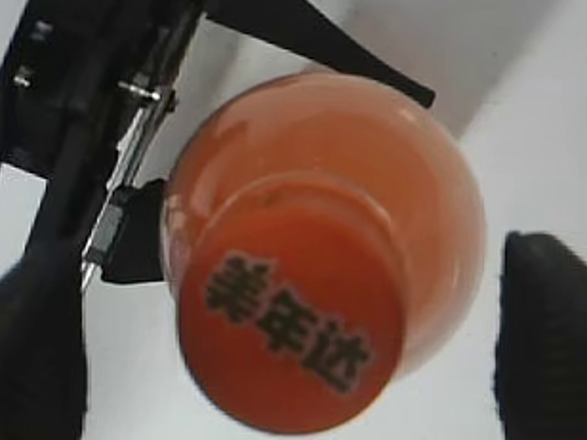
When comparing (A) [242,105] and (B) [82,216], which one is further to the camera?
(B) [82,216]

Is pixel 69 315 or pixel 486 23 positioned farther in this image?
pixel 486 23

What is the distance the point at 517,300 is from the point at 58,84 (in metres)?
0.147

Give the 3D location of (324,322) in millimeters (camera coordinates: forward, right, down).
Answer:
(111, 4, 12)

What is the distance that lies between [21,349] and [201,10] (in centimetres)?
17.2

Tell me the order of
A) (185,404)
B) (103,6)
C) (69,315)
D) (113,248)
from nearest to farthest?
(69,315) < (103,6) < (113,248) < (185,404)

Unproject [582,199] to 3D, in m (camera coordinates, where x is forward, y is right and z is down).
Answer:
(0.344, 0.106, -0.008)

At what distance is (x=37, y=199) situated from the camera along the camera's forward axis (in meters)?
0.367

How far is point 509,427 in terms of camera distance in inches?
4.69

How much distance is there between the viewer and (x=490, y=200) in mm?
349

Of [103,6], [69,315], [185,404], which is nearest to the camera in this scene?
[69,315]

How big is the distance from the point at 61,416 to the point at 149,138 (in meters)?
0.164

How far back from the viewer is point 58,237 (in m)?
0.256

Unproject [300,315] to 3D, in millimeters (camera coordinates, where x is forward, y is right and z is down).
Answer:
(111, 1, 11)

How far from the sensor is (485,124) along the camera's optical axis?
344 millimetres

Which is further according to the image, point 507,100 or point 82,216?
point 507,100

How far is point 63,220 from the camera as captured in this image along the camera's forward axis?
254mm

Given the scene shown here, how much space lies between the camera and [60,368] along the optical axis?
111 mm

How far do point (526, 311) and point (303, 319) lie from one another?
25 millimetres

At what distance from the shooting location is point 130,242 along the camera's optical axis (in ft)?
0.841

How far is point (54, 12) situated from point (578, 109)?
199mm

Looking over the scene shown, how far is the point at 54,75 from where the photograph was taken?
0.225 meters

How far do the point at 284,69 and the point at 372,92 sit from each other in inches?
7.21
